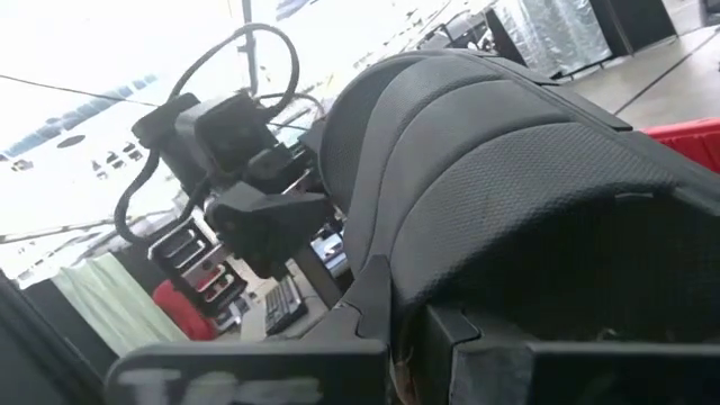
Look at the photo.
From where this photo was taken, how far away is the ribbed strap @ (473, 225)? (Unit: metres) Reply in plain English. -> 0.08 m or so.
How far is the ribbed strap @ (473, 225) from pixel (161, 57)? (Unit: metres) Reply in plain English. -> It comes to 4.37 m.
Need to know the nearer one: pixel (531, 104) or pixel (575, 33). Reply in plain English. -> Closer: pixel (531, 104)
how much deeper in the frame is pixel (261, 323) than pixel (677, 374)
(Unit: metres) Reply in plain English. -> It's 1.21 m deeper.
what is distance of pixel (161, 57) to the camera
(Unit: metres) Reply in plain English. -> Its depth is about 3.65 m.
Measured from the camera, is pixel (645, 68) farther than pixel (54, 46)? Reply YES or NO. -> YES
